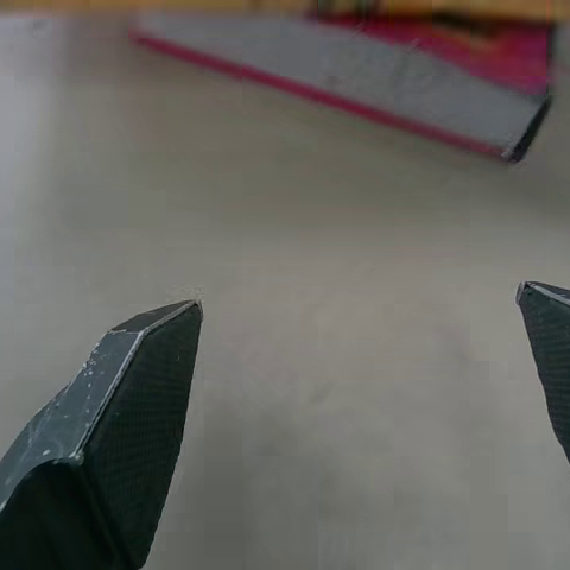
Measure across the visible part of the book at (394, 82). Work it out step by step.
Actual span ≈ 12.2 cm
Edges: (213, 68), (550, 94)
Span in pixels = √((550 - 213)² + (94 - 68)²) = 338 px
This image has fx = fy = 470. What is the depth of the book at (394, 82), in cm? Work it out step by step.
Depth = focal length · actual span / span in pixels = 470 · 12.2 / 338 = 17.0 cm
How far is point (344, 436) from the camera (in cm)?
11.1
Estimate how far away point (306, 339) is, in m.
0.13
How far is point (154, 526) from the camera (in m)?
0.07
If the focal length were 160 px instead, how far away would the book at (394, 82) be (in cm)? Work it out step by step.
Depth = focal length · actual span / span in pixels = 160 · 12.2 / 338 = 5.8 cm
